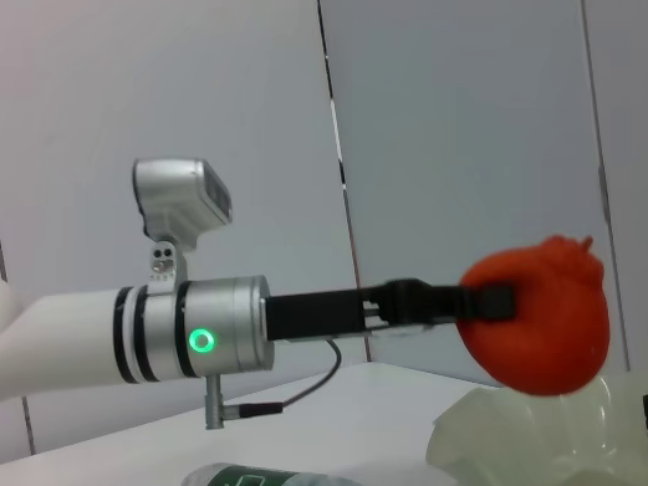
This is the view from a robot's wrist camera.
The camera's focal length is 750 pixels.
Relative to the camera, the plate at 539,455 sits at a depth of 53.9 centimeters.
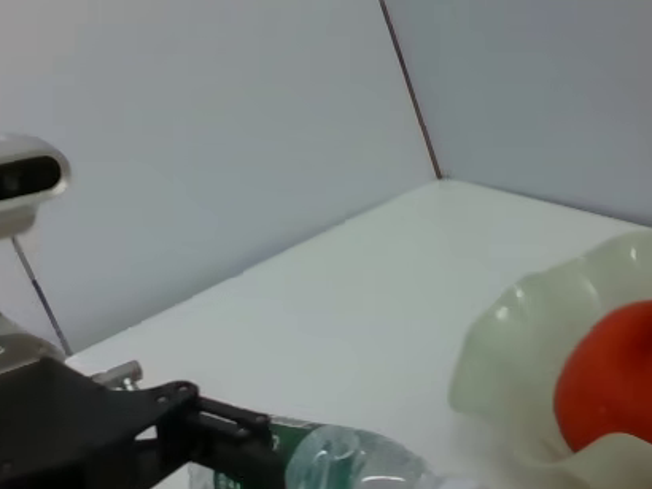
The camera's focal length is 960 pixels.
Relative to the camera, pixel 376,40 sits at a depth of 93.8 centimeters.
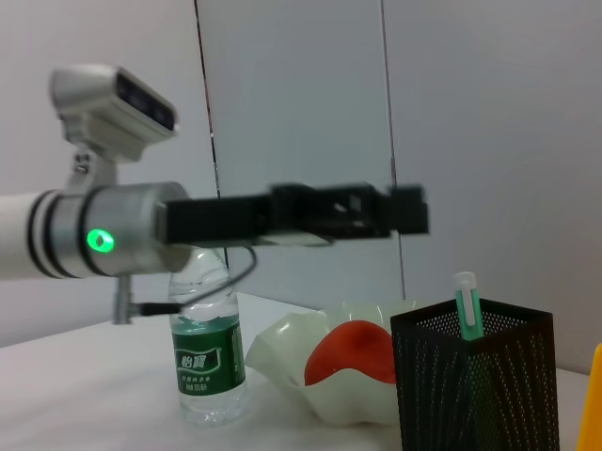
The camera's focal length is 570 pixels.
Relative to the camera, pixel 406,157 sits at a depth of 65.7 centimeters.
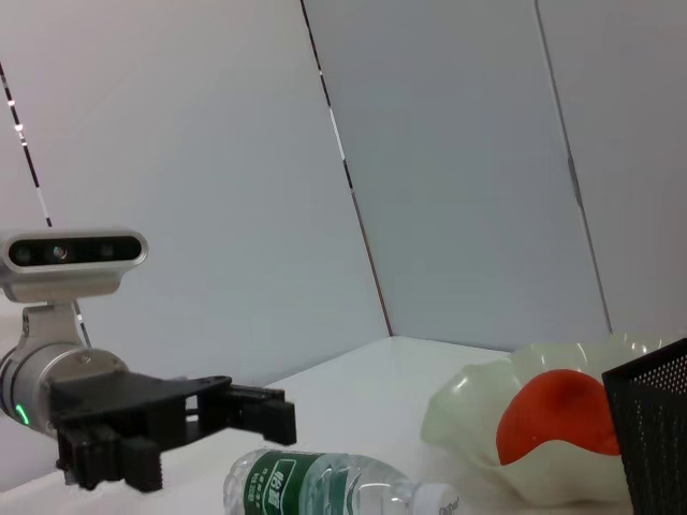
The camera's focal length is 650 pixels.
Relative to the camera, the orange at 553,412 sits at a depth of 43.4 centimeters.
